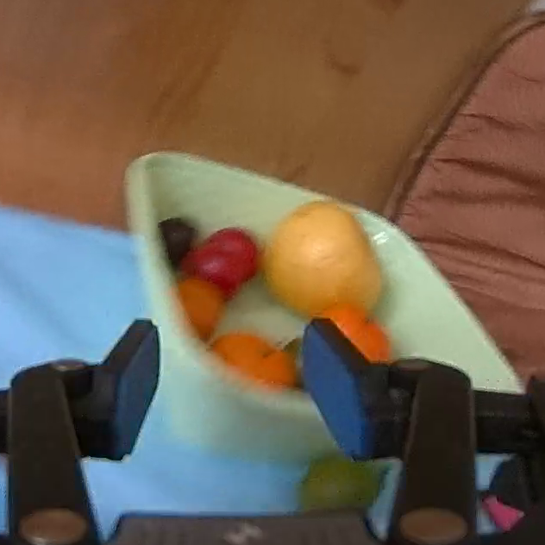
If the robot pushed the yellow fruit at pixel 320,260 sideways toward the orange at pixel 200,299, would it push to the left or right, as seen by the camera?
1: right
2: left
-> 2
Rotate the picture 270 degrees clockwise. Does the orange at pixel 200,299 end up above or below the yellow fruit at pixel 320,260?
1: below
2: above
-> 1
